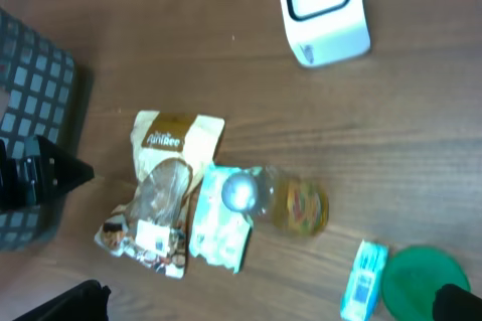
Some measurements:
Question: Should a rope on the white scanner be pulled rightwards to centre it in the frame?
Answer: no

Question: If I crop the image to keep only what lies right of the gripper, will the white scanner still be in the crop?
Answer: yes

